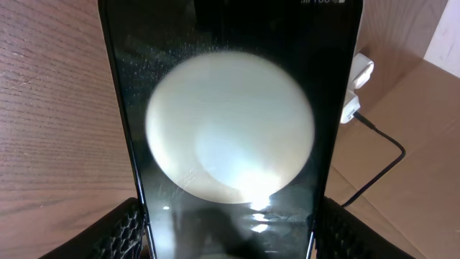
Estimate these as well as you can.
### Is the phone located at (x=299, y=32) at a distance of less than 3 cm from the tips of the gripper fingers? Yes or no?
No.

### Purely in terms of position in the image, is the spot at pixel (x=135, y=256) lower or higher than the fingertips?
Lower.

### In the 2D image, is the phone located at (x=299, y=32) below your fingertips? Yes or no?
No.

